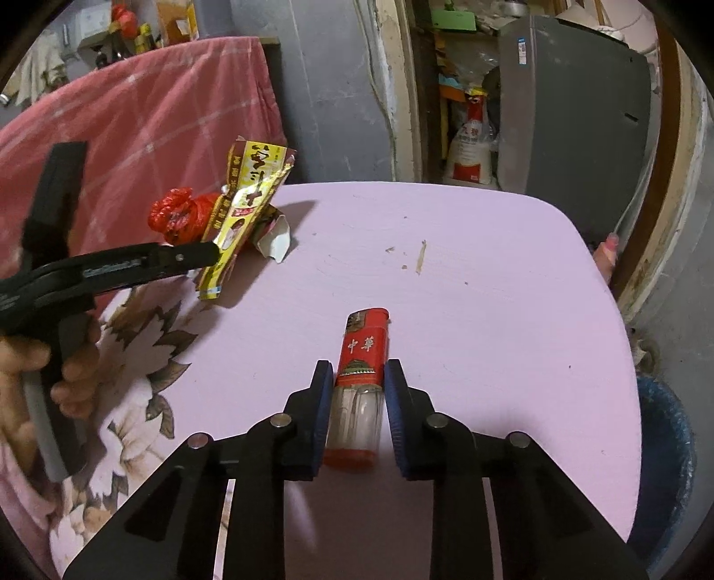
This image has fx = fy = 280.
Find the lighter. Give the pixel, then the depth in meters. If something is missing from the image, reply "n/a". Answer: <359, 383>, 0.109 metres
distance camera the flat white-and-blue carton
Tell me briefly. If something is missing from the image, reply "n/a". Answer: n/a
